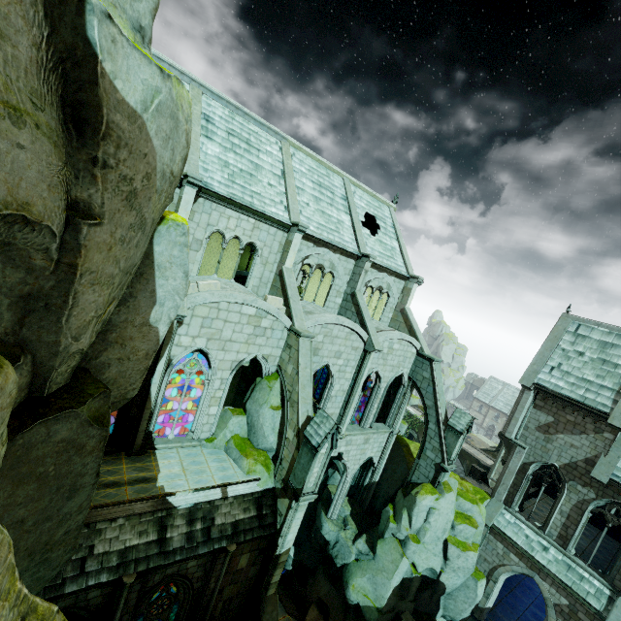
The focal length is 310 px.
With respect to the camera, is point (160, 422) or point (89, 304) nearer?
point (89, 304)

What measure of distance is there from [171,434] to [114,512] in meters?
3.86

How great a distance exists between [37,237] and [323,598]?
1147 inches

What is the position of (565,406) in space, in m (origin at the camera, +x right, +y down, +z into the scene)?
(16.47, 6.18, 20.08)

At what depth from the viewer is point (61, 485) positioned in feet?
19.0

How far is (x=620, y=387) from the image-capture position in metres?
18.6

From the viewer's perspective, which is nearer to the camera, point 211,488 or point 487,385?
point 211,488

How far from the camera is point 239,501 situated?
13.1m

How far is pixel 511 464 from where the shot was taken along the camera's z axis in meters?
21.5

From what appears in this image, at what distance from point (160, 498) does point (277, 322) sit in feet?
27.4

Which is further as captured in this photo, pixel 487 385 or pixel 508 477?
pixel 487 385

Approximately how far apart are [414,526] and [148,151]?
23312mm

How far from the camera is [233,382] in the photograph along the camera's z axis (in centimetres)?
3042

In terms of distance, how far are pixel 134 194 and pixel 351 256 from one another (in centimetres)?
1663

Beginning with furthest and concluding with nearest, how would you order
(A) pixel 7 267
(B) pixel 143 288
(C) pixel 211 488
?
(C) pixel 211 488, (B) pixel 143 288, (A) pixel 7 267

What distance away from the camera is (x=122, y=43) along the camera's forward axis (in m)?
4.75

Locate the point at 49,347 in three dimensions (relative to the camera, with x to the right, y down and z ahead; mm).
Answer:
(-4497, 645, 5359)

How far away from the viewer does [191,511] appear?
11898mm

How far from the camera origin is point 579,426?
63.6 ft

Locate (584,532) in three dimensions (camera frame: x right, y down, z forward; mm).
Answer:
(20677, 16725, 23422)

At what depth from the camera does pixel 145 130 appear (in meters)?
5.41

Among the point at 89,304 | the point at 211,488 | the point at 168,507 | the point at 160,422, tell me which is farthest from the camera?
the point at 160,422

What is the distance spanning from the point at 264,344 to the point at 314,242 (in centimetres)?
761
